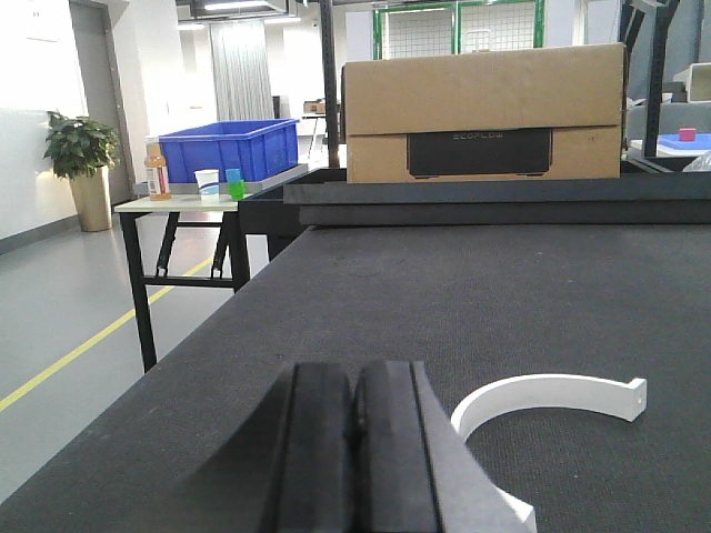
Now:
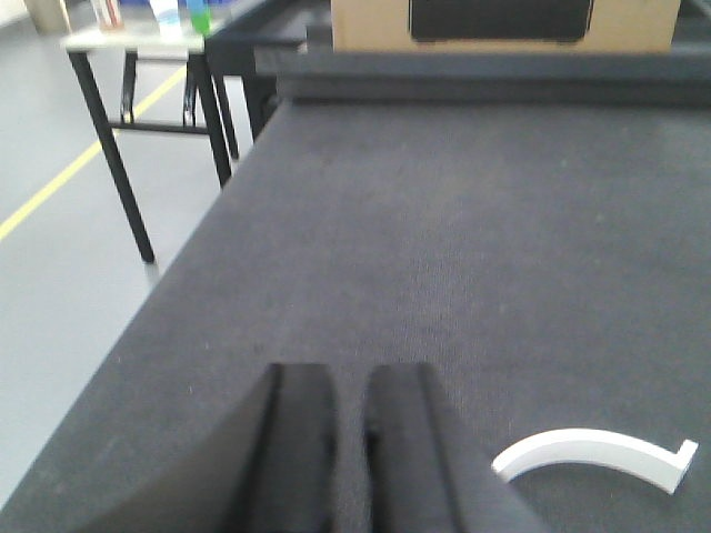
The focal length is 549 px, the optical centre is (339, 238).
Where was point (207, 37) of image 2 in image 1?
[240, 200]
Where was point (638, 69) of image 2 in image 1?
[596, 192]
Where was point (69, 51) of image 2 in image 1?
[121, 211]
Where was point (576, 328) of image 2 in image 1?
[550, 338]
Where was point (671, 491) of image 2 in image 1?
[631, 420]
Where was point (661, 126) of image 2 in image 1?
[623, 233]
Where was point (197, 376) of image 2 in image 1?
[227, 372]
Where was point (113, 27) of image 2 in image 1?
[162, 196]
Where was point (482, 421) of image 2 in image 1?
[470, 388]
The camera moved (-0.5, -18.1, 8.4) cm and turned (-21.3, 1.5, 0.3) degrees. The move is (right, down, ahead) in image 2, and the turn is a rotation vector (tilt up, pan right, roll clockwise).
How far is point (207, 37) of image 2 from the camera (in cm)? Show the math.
Same point in image 1: (240, 200)
Lens distortion: small
With the camera's turn undone = (240, 200) rotated by (21.3, -1.5, -0.3) degrees = (213, -21)
Parallax in y = -21 - 37 = -58 px
Pixels from centre = -21 - 238 = -259 px
Depth = (focal length · move down - pixels from centre · move ahead) / parallax = (549 · (-18.1) - (-259) · 8.4) / (-58) = (-9936.9 - (-2175.6)) / (-58) = -7761.3 / (-58) = 133.8 cm
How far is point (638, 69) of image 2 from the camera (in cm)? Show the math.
Same point in image 1: (596, 192)
Lens distortion: small
With the camera's turn undone = (596, 192) rotated by (21.3, -1.5, -0.3) degrees = (605, -30)
Parallax in y = -30 - 69 = -99 px
Pixels from centre = -30 - 238 = -268 px
Depth = (focal length · move down - pixels from centre · move ahead) / parallax = (549 · (-18.1) - (-268) · 8.4) / (-99) = (-9936.9 - (-2251.2)) / (-99) = -7685.7 / (-99) = 77.6 cm
